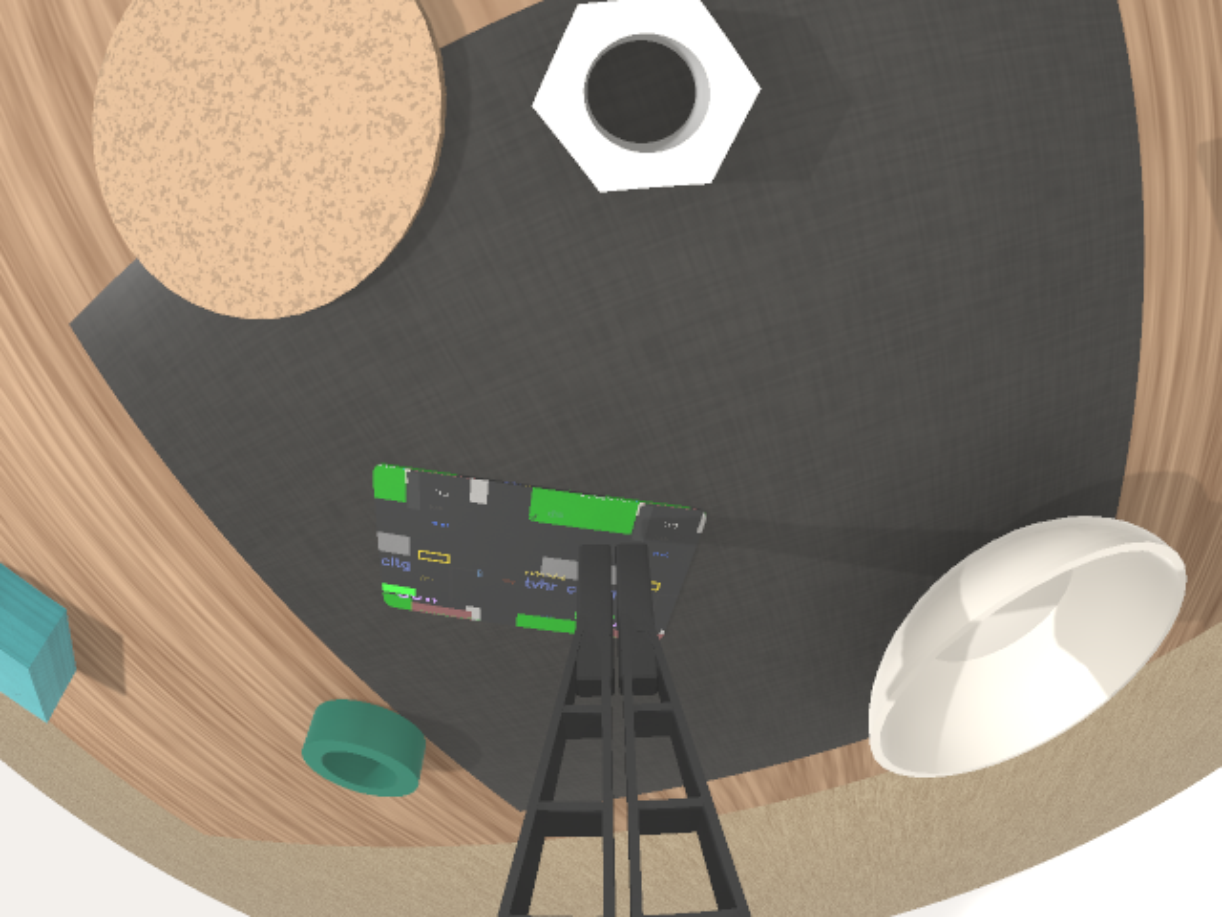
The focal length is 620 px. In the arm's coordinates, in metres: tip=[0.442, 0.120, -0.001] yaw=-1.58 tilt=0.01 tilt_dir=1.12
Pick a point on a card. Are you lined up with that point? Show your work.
Card: at (516, 547)
Going straight down, the gripper lands at: (612, 521)
Error right in the image ~ -0.026 m
Error up in the image ~ -0.008 m
Image right, in the arm's axes = (cos(yaw), sin(yaw)) = (cos(-1.58), sin(-1.58)) = (-0.009, -1.000)
Image up, in the arm's axes = (-sin(yaw), cos(yaw)) = (1.000, -0.009)
Move = error right * image right + error up * image up = -0.026 * (-0.009, -1.000) + (-0.008) * (1.000, -0.009) = (-0.008, 0.026) m
Goal = tip + move = (0.442, 0.120) + (-0.008, 0.026) = (0.434, 0.146) m
Length of the move = sqrt((-0.008)**2 + 0.026**2) = 0.027 m
Lined up (within 0.02 m)? 0.027 >= 0.02, so no
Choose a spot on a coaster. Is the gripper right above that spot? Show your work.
Coaster: at (268, 144)
Going straight down, the gripper lands at: (612, 521)
Error right in the image ~ -0.066 m
Error up in the image ~ 0.099 m
Image right, in the arm's axes = (cos(yaw), sin(yaw)) = (cos(-1.58), sin(-1.58)) = (-0.009, -1.000)
Image up, in the arm's axes = (-sin(yaw), cos(yaw)) = (1.000, -0.009)
Move = error right * image right + error up * image up = -0.066 * (-0.009, -1.000) + 0.099 * (1.000, -0.009) = (0.100, 0.065) m
Goal = tip + move = (0.442, 0.120) + (0.100, 0.065) = (0.542, 0.185) m
Length of the move = sqrt(0.100**2 + 0.065**2) = 0.119 m
Lined up (within 0.02 m)? 0.119 >= 0.02, so no
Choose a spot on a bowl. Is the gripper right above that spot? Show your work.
Bowl: at (1022, 644)
Going straight down, the gripper lands at: (612, 521)
Error right in the image ~ 0.154 m
Error up in the image ~ -0.067 m
Image right, in the arm's axes = (cos(yaw), sin(yaw)) = (cos(-1.58), sin(-1.58)) = (-0.009, -1.000)
Image up, in the arm's axes = (-sin(yaw), cos(yaw)) = (1.000, -0.009)
Move = error right * image right + error up * image up = 0.154 * (-0.009, -1.000) + (-0.067) * (1.000, -0.009) = (-0.068, -0.153) m
Goal = tip + move = (0.442, 0.120) + (-0.068, -0.153) = (0.374, -0.033) m
Length of the move = sqrt((-0.068)**2 + (-0.153)**2) = 0.167 m
Lined up (within 0.02 m)? 0.167 >= 0.02, so no
